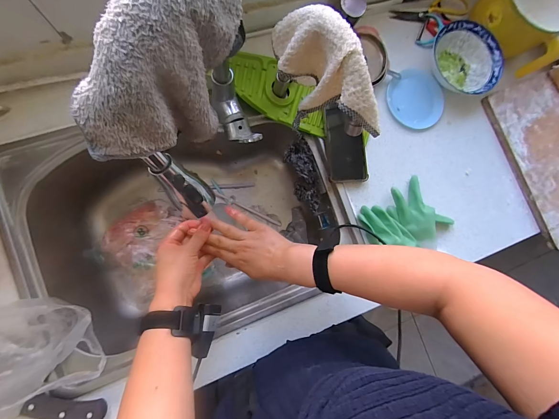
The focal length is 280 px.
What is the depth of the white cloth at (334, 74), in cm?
34.8
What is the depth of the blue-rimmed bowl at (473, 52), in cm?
56.9
